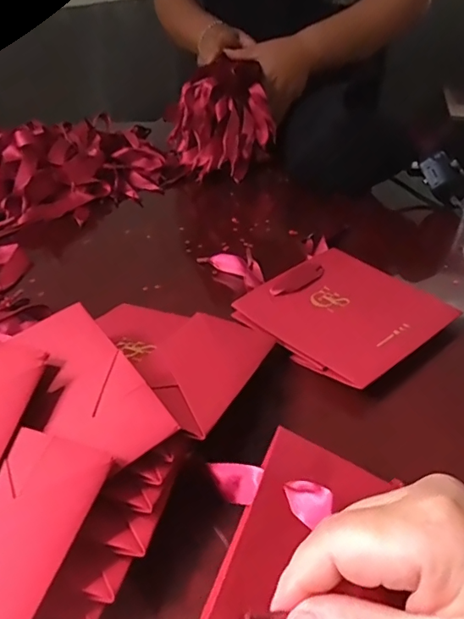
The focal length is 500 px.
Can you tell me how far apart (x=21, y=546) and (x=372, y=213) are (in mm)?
592

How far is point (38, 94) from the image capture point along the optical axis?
240.2cm

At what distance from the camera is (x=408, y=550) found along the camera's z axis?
0.160m

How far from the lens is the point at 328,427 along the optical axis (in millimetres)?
358

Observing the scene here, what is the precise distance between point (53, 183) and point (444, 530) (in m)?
0.689

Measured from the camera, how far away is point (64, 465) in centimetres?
24.8

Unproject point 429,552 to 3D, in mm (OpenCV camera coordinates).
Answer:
(63, 78, 158)

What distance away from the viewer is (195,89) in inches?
30.33

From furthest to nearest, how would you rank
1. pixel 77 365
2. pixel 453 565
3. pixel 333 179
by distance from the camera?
1. pixel 333 179
2. pixel 77 365
3. pixel 453 565

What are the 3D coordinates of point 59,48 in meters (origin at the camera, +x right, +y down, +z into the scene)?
(-0.808, -1.222, 2.351)

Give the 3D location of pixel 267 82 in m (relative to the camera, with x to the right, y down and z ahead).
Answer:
(0.057, -0.364, 0.807)

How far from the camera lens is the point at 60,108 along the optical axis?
248.0cm

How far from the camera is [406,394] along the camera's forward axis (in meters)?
0.365

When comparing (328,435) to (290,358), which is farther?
(290,358)

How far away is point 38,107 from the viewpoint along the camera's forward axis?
2420mm

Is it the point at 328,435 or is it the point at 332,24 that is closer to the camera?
the point at 328,435

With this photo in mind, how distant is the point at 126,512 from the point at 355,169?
54.6cm

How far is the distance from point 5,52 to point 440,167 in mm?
2350

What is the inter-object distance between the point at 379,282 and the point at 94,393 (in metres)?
0.284

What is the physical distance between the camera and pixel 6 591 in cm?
20.8

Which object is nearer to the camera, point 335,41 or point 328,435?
point 328,435

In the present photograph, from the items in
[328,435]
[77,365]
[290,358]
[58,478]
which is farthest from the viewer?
[290,358]

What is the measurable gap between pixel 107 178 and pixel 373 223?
409 millimetres
